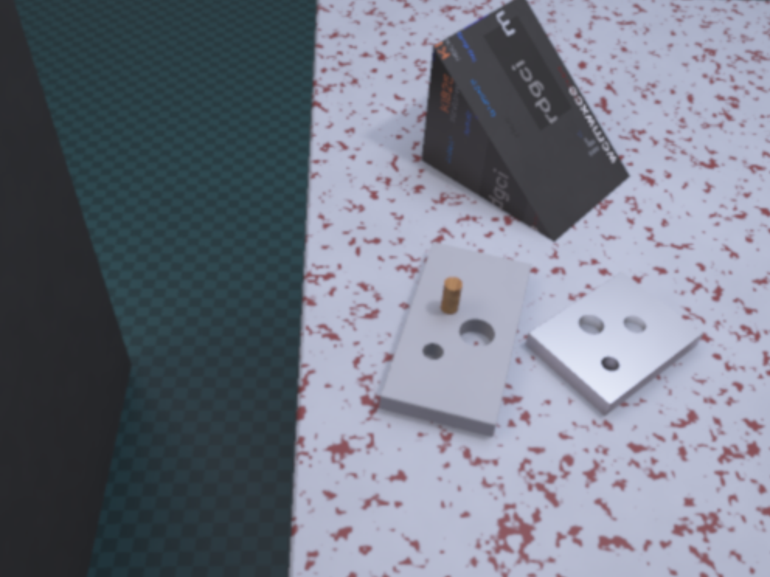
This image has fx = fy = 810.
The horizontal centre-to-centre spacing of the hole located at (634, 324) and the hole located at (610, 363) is 4.0 centimetres.
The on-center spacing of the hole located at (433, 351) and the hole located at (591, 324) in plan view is 10.8 centimetres.
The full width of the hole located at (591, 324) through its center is 1.7 centimetres.
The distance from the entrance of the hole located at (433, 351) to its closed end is 1.2 centimetres.
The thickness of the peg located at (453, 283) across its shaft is 1.2 centimetres.
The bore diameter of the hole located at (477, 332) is 2.3 centimetres.
